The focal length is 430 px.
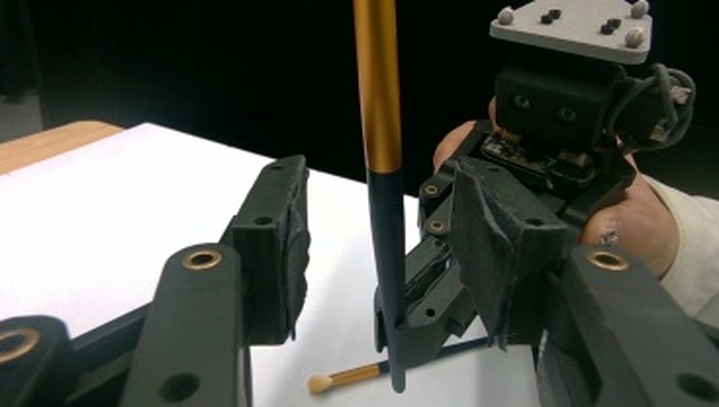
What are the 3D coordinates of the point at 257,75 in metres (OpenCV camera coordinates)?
(-0.268, -0.337, 1.115)

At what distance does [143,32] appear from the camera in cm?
122.0

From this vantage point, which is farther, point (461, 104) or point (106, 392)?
point (461, 104)

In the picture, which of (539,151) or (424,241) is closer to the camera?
(424,241)

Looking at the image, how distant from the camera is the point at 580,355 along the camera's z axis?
0.07 m

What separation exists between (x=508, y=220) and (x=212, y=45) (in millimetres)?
1224

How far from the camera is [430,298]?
136 millimetres

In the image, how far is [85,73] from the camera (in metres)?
1.25

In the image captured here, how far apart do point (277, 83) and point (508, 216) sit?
1.09 meters

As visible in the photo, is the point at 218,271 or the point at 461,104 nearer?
the point at 218,271

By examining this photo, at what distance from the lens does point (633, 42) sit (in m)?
0.14

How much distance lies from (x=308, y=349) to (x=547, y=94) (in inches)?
8.43

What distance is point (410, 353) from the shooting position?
0.13 meters

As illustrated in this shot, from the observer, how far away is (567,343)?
74 millimetres

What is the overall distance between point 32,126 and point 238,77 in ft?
4.74

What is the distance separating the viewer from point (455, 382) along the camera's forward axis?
287 mm

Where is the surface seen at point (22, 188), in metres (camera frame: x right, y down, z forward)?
(-0.311, -0.014, 0.384)

